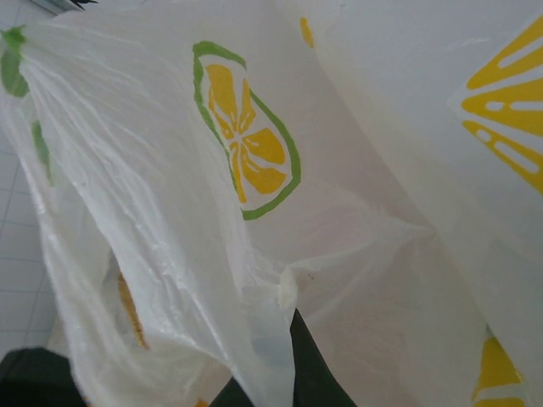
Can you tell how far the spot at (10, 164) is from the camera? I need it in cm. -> 65.7
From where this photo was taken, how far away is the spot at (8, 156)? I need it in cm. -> 65.4
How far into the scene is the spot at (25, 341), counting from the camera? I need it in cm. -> 68.1
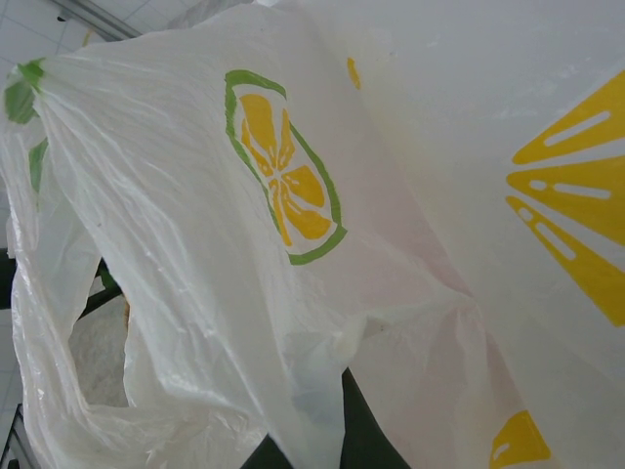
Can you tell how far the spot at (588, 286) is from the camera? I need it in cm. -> 18.1
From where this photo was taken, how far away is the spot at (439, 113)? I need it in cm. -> 25.7
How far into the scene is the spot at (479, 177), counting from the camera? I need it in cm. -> 22.8
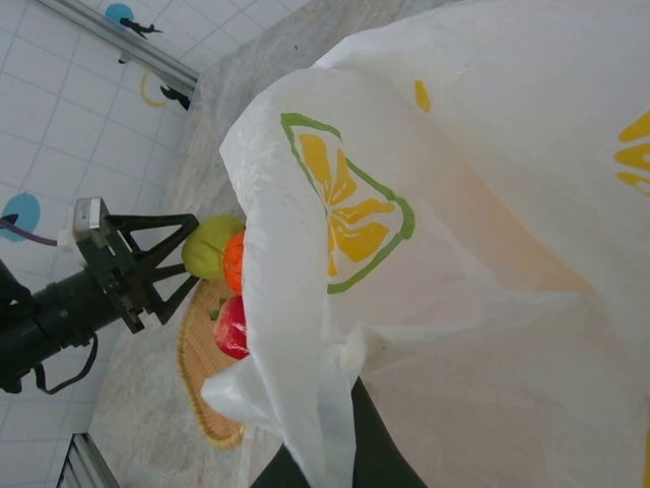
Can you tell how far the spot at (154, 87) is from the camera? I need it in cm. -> 80.9
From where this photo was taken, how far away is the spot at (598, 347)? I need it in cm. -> 19.3
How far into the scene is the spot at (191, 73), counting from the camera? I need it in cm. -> 82.6
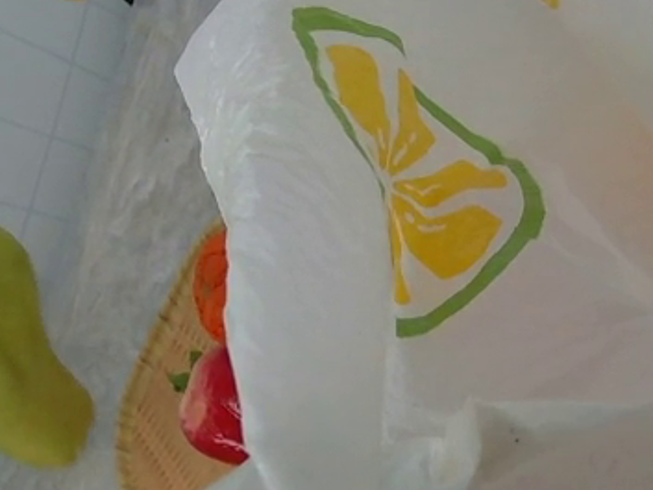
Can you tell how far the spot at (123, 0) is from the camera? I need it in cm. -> 87.7
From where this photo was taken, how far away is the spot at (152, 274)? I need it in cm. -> 57.9
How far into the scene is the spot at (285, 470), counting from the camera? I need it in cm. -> 7.8
